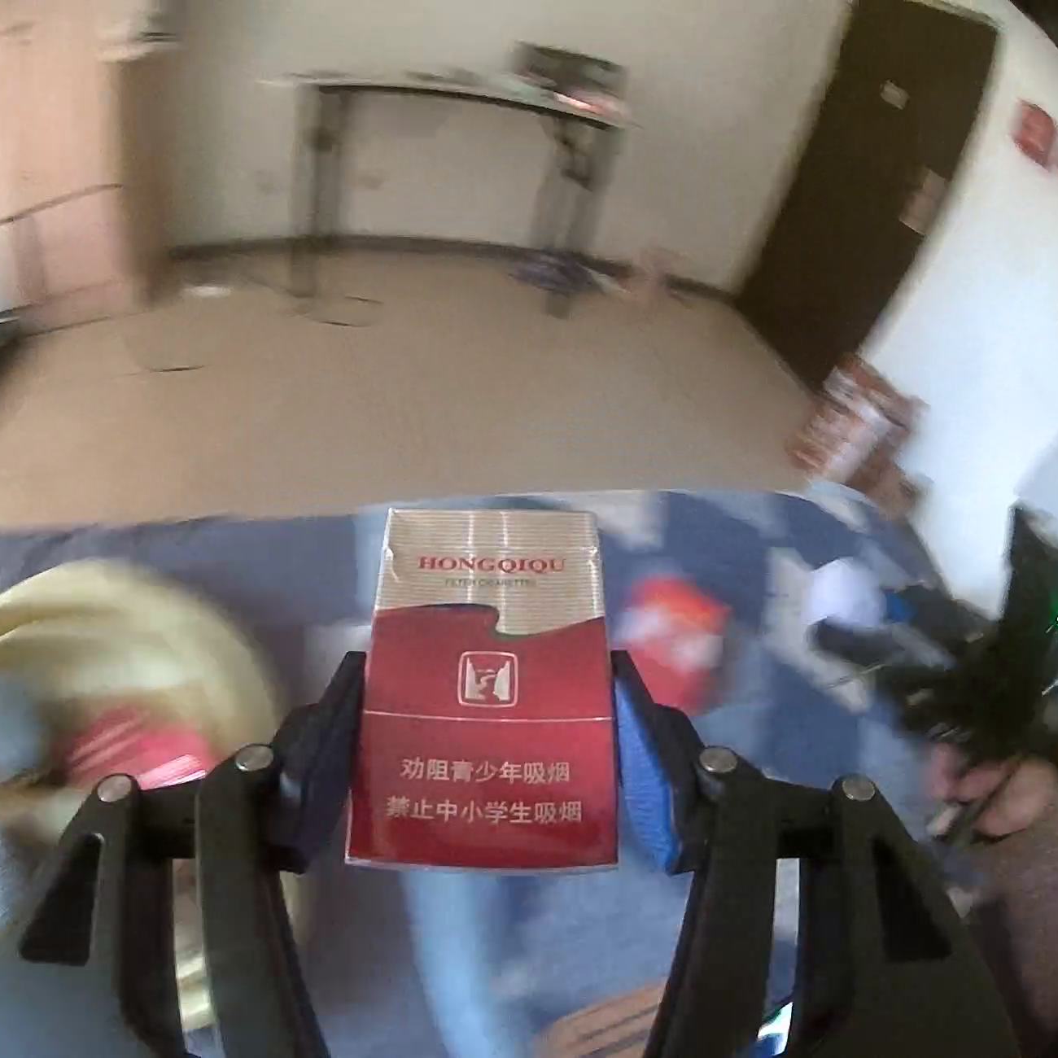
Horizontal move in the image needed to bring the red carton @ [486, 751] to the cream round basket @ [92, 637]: left.
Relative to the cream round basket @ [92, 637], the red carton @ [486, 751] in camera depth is closer.
